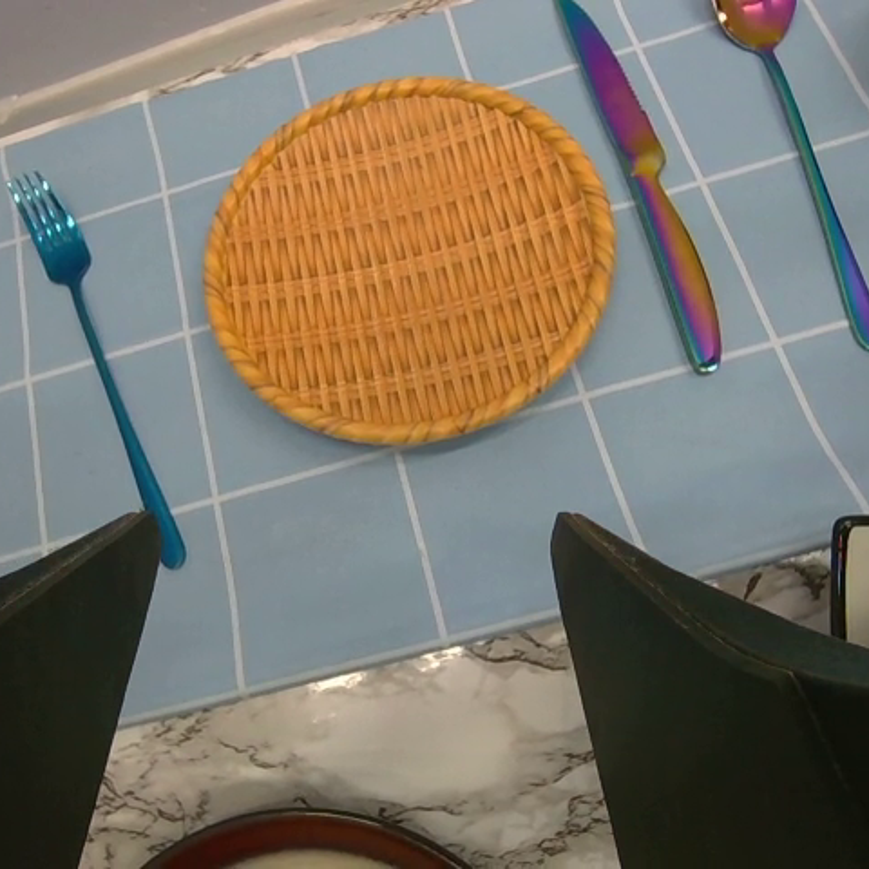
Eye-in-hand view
Operator: Is the knife at (629, 127) down or up from the glossy dark plate at (263, 833), going by the image?
Robot: Up
Operator: Relative to the photo, should the fork at (58, 239) be pushed down or up so it arrives at the glossy dark plate at (263, 833)?
Robot: Down
Operator: which direction does the knife at (629, 127) need to be dragged to reach the glossy dark plate at (263, 833), right or left?
Robot: Left
Operator: which way does the glossy dark plate at (263, 833) need to move to get to the fork at (58, 239)? left or right?
Robot: Left
